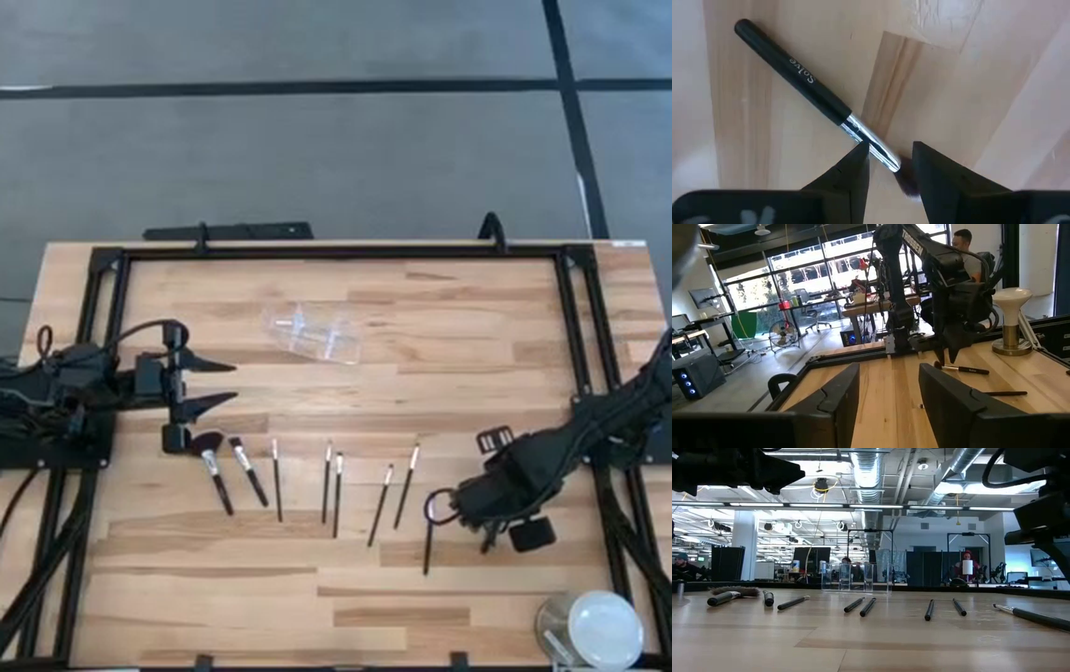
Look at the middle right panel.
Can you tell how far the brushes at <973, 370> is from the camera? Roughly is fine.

0.5 meters

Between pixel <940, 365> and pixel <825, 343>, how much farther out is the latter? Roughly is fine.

3.3 meters

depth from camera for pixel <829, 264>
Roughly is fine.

4.0 meters

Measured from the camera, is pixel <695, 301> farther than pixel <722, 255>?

no

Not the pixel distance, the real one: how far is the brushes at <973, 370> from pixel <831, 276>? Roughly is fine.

3.9 meters

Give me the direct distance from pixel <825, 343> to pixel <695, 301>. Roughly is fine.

2.3 meters

